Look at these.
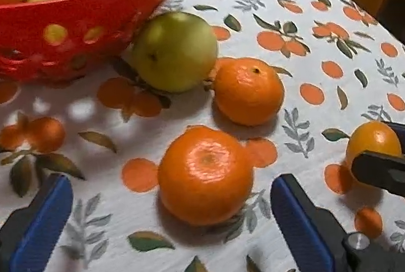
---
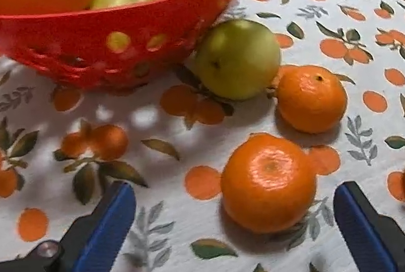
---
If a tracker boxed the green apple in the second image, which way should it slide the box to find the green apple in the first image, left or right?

left

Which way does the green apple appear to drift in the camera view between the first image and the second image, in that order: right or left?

right

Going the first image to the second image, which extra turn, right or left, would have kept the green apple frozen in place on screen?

right

